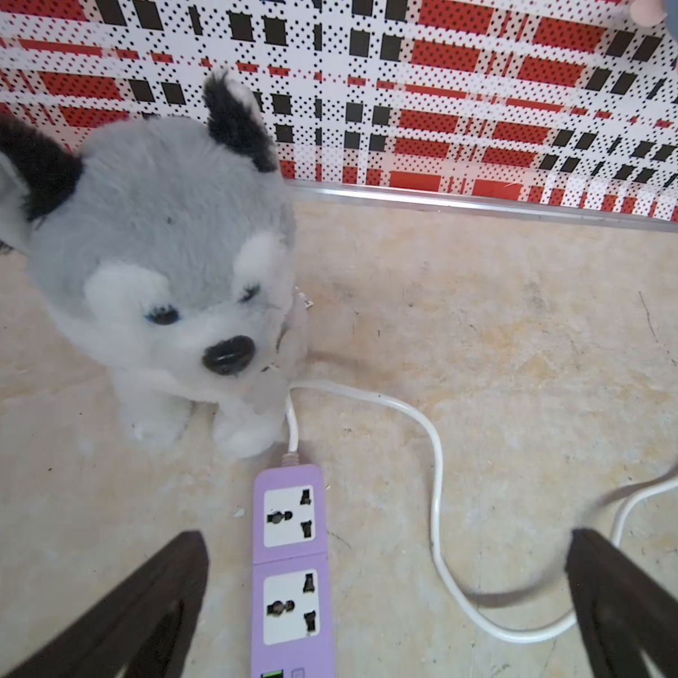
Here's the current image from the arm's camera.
(1) Forward distance along the tool axis, fingertips to the grey husky plush near (165,264)?
A. 3.9 centimetres
B. 14.6 centimetres
C. 7.5 centimetres
Solution: C
(2) Should you shift left or right to be lined up with the lavender power strip near (289,564)?
A. right
B. left
Solution: B
(3) How much lateral travel brings the tool tip in line with the grey husky plush near (165,264)?
A. right by 8.2 centimetres
B. left by 8.2 centimetres
Solution: B
(4) I'd like to know the vertical offset, gripper frame, from my fingers' line to the grey husky plush near (165,264).
A. down by 4.6 centimetres
B. up by 4.6 centimetres
Solution: B
(5) After going 6 centimetres forward, am I still short of the lavender power strip near (289,564)?
A. Yes
B. No
Solution: A
(6) image from the wrist: is it up or down to get on the lavender power strip near (289,564)
A. up
B. down
Solution: B
